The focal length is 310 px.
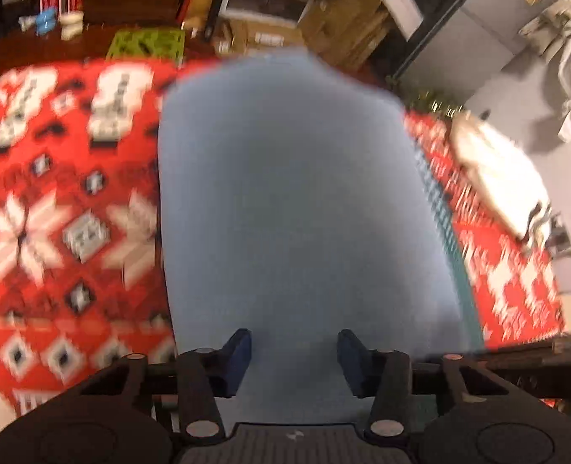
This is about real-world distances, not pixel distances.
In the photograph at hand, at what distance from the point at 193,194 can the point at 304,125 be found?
0.306ft

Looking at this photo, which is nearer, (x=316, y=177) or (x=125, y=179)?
(x=316, y=177)

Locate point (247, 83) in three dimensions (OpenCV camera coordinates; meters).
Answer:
(-0.031, -0.119, 0.230)

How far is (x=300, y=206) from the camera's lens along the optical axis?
196 mm

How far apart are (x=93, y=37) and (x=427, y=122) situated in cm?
140.0

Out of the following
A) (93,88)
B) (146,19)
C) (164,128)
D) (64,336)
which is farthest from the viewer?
(146,19)

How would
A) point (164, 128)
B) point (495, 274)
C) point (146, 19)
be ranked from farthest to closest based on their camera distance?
1. point (146, 19)
2. point (495, 274)
3. point (164, 128)

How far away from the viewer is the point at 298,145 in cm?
21.3

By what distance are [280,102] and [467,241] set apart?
0.323 m

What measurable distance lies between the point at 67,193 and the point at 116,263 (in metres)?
0.086

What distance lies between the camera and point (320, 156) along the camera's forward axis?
0.696 ft

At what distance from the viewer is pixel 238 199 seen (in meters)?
0.193

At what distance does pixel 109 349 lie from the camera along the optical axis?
0.190 meters

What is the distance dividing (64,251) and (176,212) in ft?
0.366

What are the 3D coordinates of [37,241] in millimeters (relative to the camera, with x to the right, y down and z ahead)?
(-207, 1, 201)

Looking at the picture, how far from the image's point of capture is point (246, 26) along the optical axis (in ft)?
4.122

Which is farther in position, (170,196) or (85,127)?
(85,127)

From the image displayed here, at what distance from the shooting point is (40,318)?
17.8 cm

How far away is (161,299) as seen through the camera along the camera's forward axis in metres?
0.223

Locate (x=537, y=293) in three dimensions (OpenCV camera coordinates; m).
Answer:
(0.440, 0.095, 0.407)

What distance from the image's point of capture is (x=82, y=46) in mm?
954

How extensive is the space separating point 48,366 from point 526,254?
659 mm

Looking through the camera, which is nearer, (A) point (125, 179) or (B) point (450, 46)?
(A) point (125, 179)
